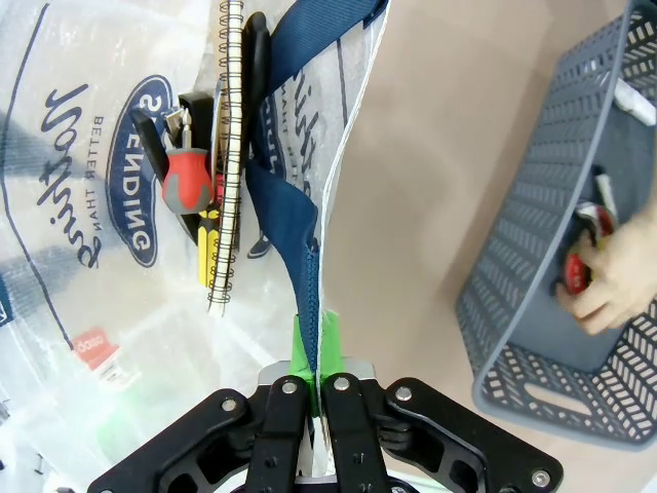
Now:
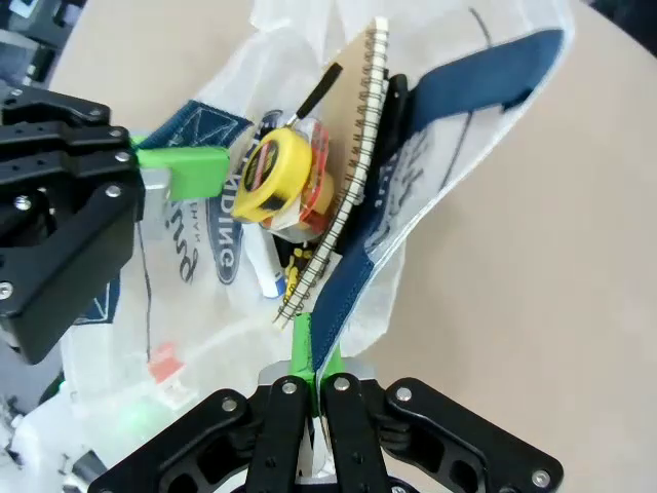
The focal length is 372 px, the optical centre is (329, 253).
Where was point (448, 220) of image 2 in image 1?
[368, 173]
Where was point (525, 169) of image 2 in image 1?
[451, 109]
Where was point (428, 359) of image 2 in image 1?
[366, 326]
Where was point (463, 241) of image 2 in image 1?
[388, 194]
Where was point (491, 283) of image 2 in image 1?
[425, 238]
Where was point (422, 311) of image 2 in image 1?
[352, 275]
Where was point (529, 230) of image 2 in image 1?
[463, 175]
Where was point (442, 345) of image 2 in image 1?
[380, 310]
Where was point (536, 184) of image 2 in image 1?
[466, 123]
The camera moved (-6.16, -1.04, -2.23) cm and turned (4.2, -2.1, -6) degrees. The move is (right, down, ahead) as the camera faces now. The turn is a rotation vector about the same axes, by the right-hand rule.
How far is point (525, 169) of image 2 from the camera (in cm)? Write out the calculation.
Match in image 1: (451, 109)
Lens distortion: too large to triangulate
Estimated depth ≈ 32.2 cm
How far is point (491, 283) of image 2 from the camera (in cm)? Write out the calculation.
Match in image 1: (425, 238)
Lens distortion: too large to triangulate
Estimated depth ≈ 33.9 cm
